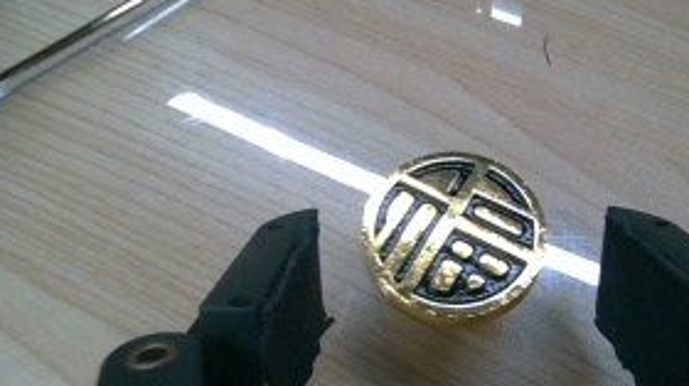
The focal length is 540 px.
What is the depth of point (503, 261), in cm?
10.2
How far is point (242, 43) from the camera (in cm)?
15.5
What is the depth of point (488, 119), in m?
0.142
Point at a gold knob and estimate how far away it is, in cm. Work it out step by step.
Pixel: (454, 237)
Edge pixels: (366, 249), (542, 224)
Size in pixels = √((542 − 366)² + (249 − 224)²) = 178 px
Actual size ≈ 3.4 cm
Distance from the camera = focal length × actual size / size in pixels = 540 × 3.4 / 178 = 10.3 cm
